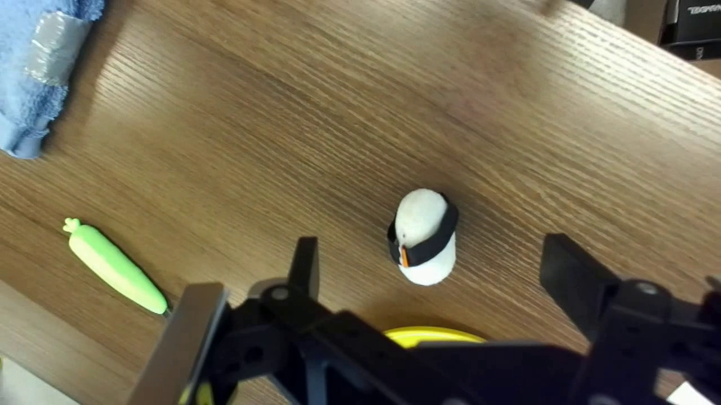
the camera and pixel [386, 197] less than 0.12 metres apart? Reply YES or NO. NO.
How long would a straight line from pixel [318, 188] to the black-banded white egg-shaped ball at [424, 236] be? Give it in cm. 7.5 centimetres.
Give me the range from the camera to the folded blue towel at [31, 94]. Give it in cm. 26.5 centimetres.
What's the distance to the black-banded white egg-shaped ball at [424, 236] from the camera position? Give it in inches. 9.1 inches.
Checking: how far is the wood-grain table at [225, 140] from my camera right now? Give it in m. 0.267 metres.
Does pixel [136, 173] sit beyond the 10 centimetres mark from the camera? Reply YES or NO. YES.
